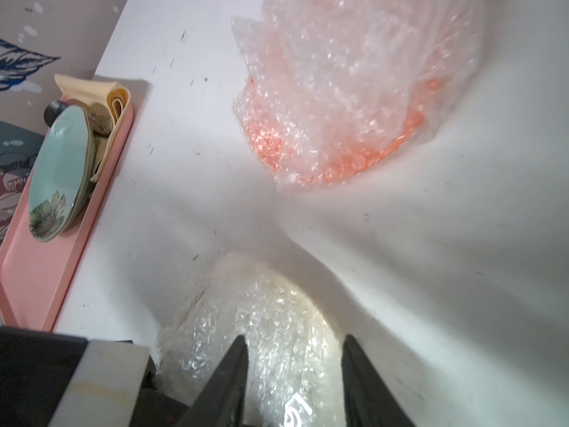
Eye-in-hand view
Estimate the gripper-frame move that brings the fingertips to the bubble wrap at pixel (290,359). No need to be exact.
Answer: I'd say 3 mm left, 53 mm down and 31 mm forward.
